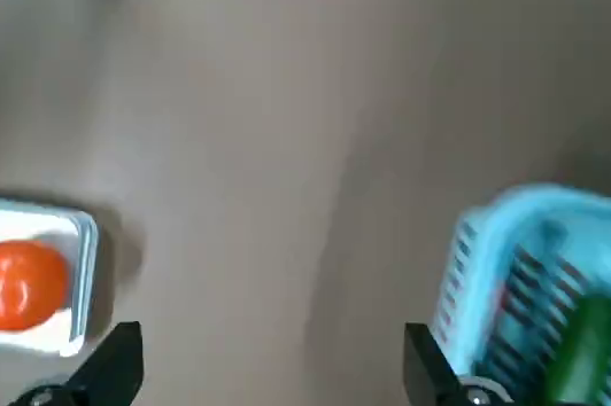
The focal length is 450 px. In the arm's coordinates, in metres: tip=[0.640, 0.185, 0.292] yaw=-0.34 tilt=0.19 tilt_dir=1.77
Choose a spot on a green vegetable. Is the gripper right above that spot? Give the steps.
Green vegetable: at (575, 376)
Going straight down, the gripper lands at: (321, 237)
Gap right in the image ≈ 0.229 m
Gap up in the image ≈ -0.124 m
Image right, in the arm's axes = (cos(yaw), sin(yaw)) = (cos(-0.34), sin(-0.34)) = (0.943, -0.333)
Image up, in the arm's axes = (-sin(yaw), cos(yaw)) = (0.333, 0.943)
Move = gap right × image right + gap up × image up = 0.229 × (0.943, -0.333) + (-0.124) × (0.333, 0.943) = (0.175, -0.193) m
Goal = tip + move = (0.640, 0.185) + (0.175, -0.193) = (0.815, -0.008) m
Distance to move = √(0.175² + (-0.193)²) = 0.261 m
Lined up (within 0.02 m)? 0.261 ≥ 0.02, so no
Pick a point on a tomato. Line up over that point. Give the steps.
Tomato: at (16, 279)
Going straight down, the gripper lands at: (321, 237)
Gap right in the image ≈ -0.260 m
Gap up in the image ≈ -0.026 m
Image right, in the arm's axes = (cos(yaw), sin(yaw)) = (cos(-0.34), sin(-0.34)) = (0.943, -0.333)
Image up, in the arm's axes = (-sin(yaw), cos(yaw)) = (0.333, 0.943)
Move = gap right × image right + gap up × image up = -0.260 × (0.943, -0.333) + (-0.026) × (0.333, 0.943) = (-0.254, 0.062) m
Goal = tip + move = (0.640, 0.185) + (-0.254, 0.062) = (0.386, 0.247) m
Distance to move = √((-0.254)² + 0.062²) = 0.261 m
Lined up already (within 0.02 m)? 0.261 ≥ 0.02, so no
